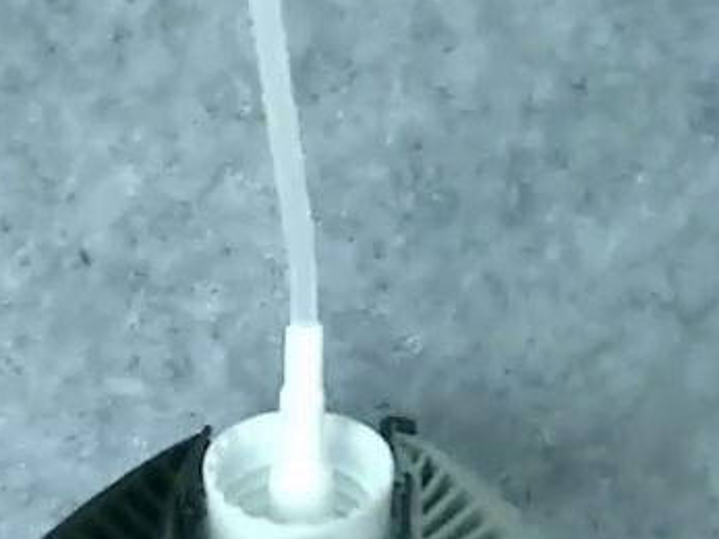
distance from camera to the spot at [630, 307] (millimeters): 145
the spot at [649, 390] ↔ the spot at [707, 243] distance (millimeters): 26
depth at the spot at [649, 390] (millimeters): 153
the grey carpet at [666, 139] range from camera (millimeters): 134
the spot at [425, 341] camera range (millimeters): 142
measured distance the spot at [369, 378] to the grey carpet at [666, 139] (millimeters): 54
